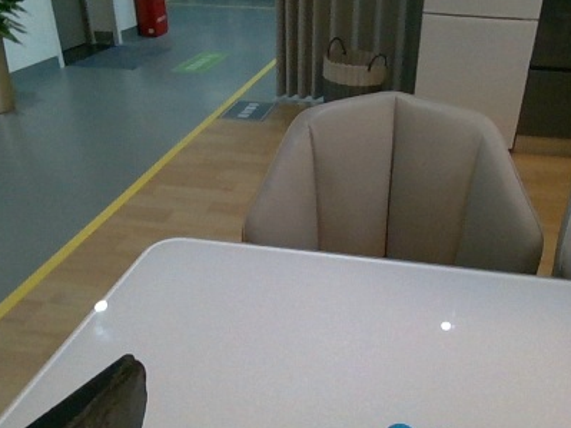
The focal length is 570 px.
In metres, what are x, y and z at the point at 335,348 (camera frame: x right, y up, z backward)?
(0.060, -0.161, -0.671)

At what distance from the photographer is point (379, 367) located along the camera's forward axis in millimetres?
637

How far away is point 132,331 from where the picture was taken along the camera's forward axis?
0.705 meters

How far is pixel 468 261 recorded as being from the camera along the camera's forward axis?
34.94 inches

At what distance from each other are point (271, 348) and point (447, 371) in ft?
0.677

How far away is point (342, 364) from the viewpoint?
0.644 m

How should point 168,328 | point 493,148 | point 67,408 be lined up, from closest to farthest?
point 67,408, point 168,328, point 493,148

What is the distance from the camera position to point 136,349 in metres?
0.672

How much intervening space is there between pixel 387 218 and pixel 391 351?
0.966ft

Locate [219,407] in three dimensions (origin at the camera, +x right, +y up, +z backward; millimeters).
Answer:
(-68, -200, -582)

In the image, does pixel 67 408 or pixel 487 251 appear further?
pixel 487 251

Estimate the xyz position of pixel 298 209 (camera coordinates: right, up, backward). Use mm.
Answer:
(21, 6, -905)

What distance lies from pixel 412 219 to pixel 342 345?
294 millimetres

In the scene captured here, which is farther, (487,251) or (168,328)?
(487,251)

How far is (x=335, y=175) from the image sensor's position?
89.0cm

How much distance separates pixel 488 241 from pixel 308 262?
0.915 feet

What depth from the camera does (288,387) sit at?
609 millimetres

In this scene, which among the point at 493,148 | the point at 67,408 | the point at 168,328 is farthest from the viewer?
the point at 493,148

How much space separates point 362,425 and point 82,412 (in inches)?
20.23

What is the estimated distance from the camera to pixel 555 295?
2.537 feet

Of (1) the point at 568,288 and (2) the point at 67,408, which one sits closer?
(2) the point at 67,408

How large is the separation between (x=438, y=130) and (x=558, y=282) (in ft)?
0.936

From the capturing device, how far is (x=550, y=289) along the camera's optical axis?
2.588 feet
